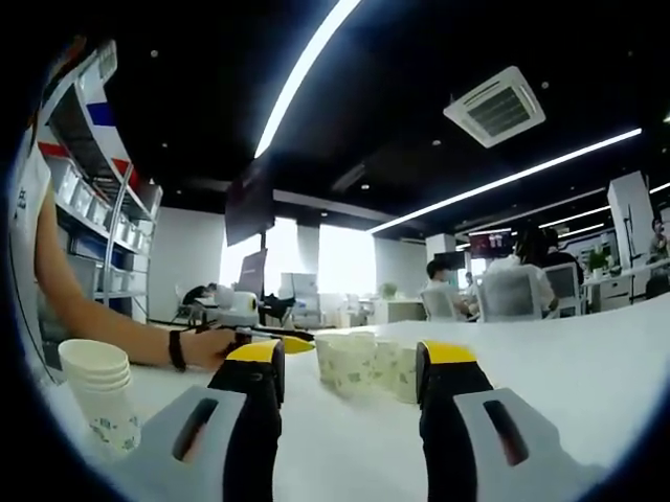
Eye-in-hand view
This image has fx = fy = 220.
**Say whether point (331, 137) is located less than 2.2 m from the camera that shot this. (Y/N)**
N

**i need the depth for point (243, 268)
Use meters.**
1.124 m

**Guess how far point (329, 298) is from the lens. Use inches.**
202.3 in

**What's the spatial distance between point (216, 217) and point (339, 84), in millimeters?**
4009 mm

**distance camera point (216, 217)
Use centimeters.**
442.3 cm

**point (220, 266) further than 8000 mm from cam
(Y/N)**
N

